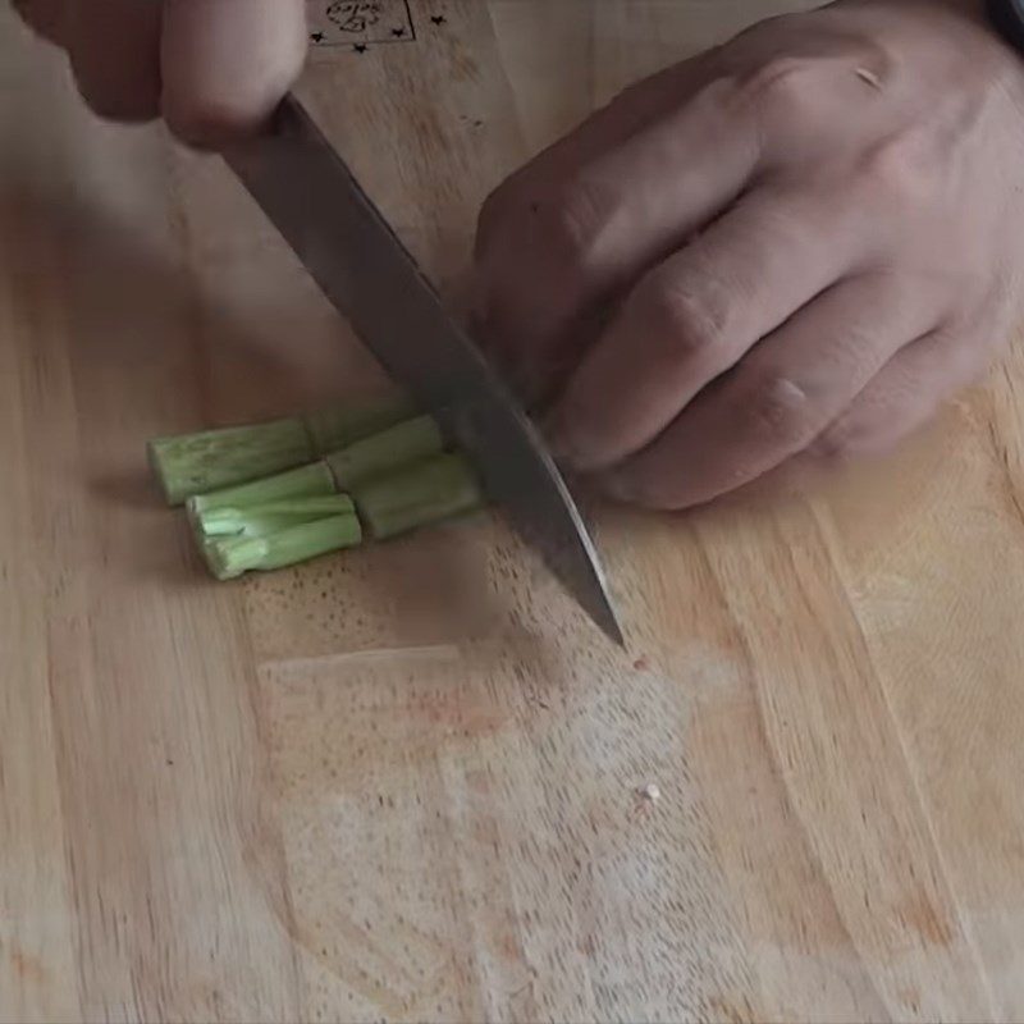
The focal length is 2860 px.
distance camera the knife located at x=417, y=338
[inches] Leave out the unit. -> 22.8
